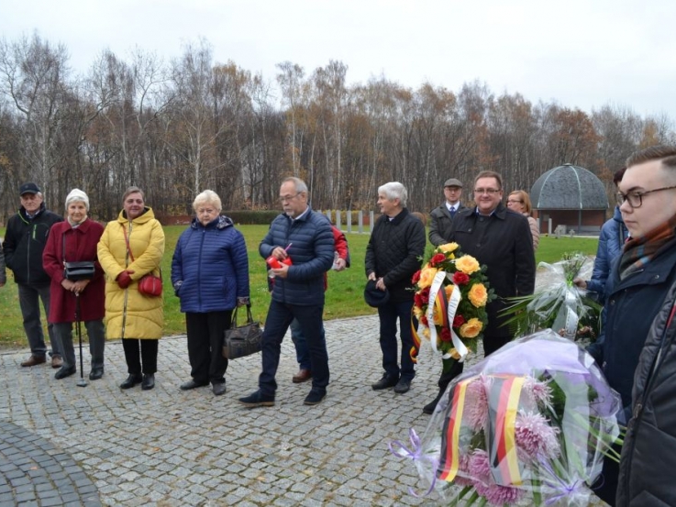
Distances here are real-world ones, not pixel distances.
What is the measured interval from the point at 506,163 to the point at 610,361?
6630 cm

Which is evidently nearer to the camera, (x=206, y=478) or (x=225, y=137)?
(x=206, y=478)

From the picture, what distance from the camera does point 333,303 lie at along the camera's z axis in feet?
37.4

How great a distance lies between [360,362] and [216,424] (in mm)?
2483

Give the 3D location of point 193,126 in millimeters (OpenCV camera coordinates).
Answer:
(-11383, -9948, 44352)

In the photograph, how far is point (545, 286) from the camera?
3.16 m

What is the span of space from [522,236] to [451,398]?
299cm

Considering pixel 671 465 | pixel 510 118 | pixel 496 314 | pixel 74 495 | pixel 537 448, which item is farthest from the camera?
pixel 510 118

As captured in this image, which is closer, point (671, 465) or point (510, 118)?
point (671, 465)

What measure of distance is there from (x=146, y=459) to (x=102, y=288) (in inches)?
109

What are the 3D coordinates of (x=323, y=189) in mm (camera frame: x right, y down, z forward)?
(-1480, -6493, 56895)

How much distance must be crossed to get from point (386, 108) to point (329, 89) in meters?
6.77

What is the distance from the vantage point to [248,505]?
368 cm

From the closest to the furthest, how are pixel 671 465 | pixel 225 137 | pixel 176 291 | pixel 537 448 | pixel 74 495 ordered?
pixel 671 465 → pixel 537 448 → pixel 74 495 → pixel 176 291 → pixel 225 137

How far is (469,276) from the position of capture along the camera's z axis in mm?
4301

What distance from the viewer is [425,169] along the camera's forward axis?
184 feet

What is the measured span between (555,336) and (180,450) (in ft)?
11.2

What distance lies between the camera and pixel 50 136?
38.4 meters

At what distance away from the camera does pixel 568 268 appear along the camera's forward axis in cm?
321

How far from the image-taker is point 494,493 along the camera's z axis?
1905mm

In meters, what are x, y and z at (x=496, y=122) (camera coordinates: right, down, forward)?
(18.24, -15.08, 64.48)

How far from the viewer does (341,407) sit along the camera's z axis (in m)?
5.48
